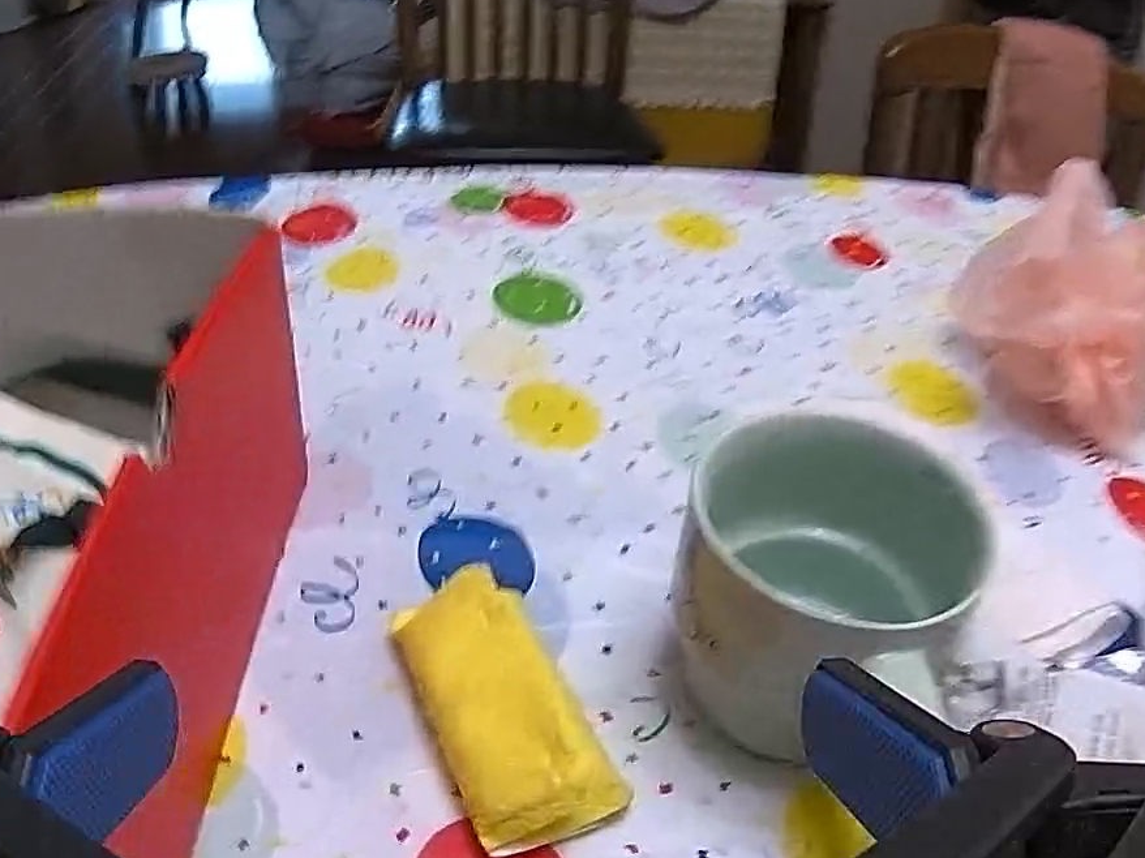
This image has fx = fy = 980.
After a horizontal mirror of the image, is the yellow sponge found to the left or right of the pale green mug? right
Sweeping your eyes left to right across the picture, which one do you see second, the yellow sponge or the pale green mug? the pale green mug
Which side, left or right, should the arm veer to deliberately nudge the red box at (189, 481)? left
